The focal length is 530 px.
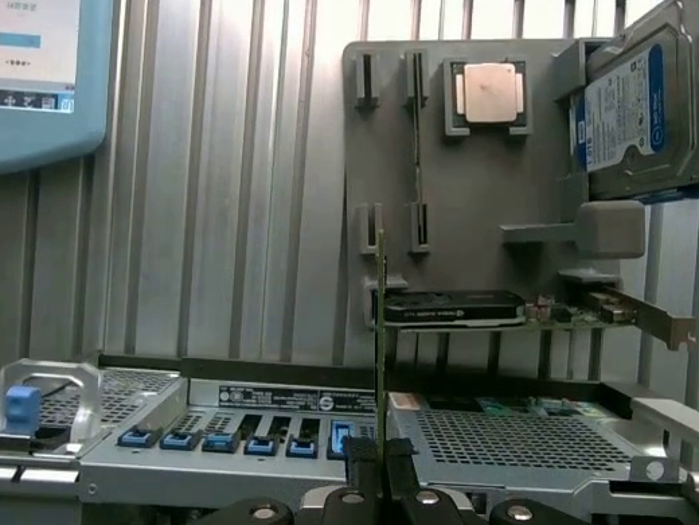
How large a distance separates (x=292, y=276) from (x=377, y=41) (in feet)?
0.62

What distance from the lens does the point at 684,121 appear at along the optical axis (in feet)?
0.88

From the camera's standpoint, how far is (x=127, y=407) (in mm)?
312

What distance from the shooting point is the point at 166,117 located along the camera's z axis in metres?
0.40

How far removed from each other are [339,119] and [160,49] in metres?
0.14

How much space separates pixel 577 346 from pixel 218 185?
30.0 cm

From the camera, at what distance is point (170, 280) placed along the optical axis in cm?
39.8

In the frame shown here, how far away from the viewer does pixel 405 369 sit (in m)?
0.40

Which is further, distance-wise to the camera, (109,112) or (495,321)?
(109,112)

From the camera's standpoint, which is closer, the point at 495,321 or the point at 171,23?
the point at 495,321

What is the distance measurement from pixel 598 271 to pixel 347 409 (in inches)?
8.62

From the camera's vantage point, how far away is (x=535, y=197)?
0.40 meters

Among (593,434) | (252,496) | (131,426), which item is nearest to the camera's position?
(252,496)

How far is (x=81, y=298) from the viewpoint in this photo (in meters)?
0.40

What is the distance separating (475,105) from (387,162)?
7.6cm

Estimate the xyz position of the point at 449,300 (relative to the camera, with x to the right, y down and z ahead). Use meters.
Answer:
(0.065, 0.025, 0.343)

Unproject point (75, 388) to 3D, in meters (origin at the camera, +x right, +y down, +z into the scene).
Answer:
(-0.178, 0.082, 0.345)

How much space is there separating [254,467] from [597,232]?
0.20 meters

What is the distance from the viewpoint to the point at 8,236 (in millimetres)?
395

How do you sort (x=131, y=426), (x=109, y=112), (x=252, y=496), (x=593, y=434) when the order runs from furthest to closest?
1. (x=109, y=112)
2. (x=593, y=434)
3. (x=131, y=426)
4. (x=252, y=496)

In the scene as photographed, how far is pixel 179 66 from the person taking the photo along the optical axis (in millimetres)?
395

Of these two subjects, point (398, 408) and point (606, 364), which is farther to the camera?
point (606, 364)

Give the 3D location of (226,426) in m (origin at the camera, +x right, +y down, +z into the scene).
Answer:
(-0.080, 0.107, 0.347)
